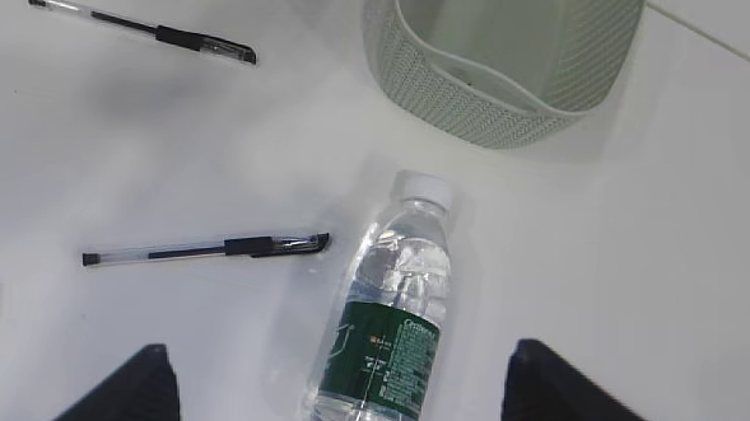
1. In this wrist-cam shot, is the basket at (499, 43) right of the fingers?
yes
